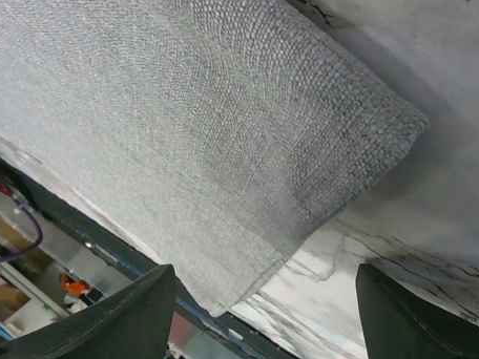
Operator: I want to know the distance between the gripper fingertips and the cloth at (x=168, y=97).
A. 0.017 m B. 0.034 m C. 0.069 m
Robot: C
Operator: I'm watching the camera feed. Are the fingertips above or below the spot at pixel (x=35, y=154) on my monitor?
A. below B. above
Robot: A
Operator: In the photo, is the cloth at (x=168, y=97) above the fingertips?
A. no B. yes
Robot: B
